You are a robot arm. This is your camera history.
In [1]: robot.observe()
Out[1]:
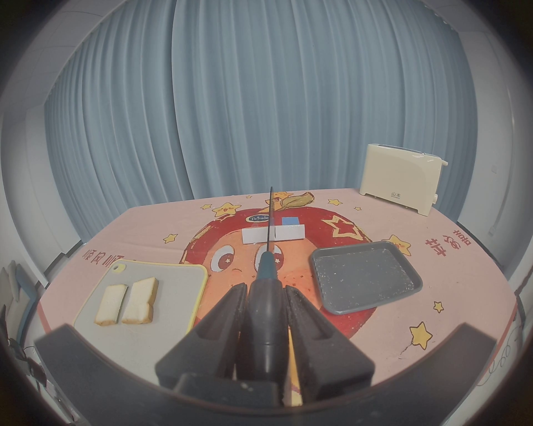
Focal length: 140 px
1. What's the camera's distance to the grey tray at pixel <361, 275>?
Roughly 17.5 cm
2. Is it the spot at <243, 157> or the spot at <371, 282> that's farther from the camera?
The spot at <243, 157>
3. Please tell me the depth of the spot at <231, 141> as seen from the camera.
Roughly 86.6 cm
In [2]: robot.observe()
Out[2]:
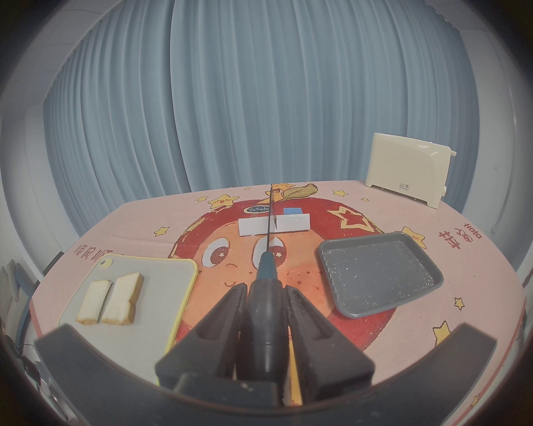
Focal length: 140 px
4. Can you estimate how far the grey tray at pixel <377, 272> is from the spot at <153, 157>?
Roughly 128.0 cm
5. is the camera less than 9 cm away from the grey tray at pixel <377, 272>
No
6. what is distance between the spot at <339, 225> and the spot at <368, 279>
Roughly 11.6 cm
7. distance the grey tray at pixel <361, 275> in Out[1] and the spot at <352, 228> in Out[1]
Roughly 11.9 cm
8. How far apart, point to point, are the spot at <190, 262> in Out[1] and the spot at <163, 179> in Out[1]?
Roughly 103.5 cm
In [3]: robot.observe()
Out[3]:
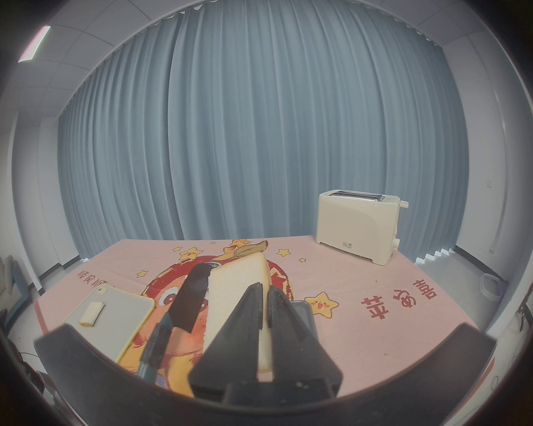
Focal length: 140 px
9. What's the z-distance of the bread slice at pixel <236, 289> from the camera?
Roughly 9.1 cm
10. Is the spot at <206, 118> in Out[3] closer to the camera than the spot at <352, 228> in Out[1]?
No
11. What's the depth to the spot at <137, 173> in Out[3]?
Roughly 96.7 cm
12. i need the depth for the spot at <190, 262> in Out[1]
Roughly 23.1 cm
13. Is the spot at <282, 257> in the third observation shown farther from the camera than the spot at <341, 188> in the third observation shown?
No
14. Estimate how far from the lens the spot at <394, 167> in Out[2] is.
Roughly 29.2 cm
